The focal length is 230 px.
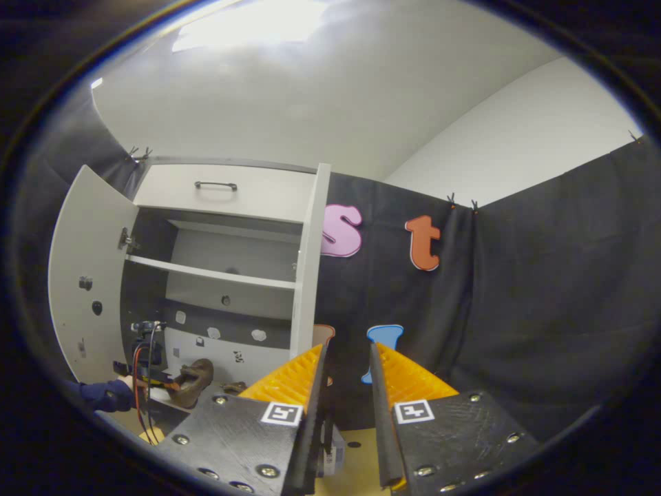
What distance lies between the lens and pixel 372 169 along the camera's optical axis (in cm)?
259.5

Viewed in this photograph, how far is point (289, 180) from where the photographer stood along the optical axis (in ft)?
1.748

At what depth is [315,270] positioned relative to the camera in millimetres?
221

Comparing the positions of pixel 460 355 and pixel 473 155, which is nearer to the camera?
pixel 460 355

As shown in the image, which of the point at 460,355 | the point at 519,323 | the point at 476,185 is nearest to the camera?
the point at 519,323

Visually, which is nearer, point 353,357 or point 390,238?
point 353,357

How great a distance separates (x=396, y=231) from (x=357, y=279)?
0.287 m

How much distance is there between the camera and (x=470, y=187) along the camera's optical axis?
126.3 centimetres

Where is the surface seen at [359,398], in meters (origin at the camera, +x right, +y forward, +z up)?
(0.099, 0.680, -0.671)

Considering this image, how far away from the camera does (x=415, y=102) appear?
1.468 m

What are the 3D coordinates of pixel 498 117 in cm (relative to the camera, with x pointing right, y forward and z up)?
(125.7, 104.9, 117.0)

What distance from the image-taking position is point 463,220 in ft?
3.214

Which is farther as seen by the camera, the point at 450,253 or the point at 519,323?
the point at 450,253

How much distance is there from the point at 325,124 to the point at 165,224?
184.1 cm

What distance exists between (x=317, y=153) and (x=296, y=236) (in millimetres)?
1943

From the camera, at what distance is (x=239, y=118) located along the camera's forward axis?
1666 mm

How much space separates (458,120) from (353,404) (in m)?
2.569

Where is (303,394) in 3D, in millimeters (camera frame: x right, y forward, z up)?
(-14, 83, -78)

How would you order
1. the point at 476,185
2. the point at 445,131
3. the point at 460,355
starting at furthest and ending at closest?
the point at 445,131
the point at 476,185
the point at 460,355

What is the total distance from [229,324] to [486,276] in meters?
1.052

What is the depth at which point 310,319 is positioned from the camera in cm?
20.5

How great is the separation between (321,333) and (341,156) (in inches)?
88.35

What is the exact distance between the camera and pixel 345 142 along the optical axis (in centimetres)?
212.2
